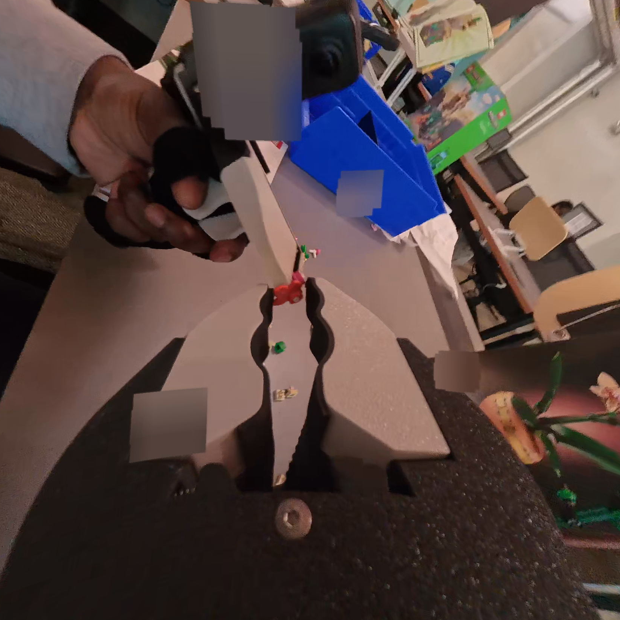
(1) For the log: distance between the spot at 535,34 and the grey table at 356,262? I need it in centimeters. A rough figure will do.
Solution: approx 704 cm
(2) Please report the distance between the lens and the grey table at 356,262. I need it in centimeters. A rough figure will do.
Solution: Approximately 46 cm.
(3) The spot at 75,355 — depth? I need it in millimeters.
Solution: Close to 169 mm.
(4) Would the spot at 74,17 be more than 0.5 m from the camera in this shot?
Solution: Yep.
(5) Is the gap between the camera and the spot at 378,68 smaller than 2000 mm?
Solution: Nope.
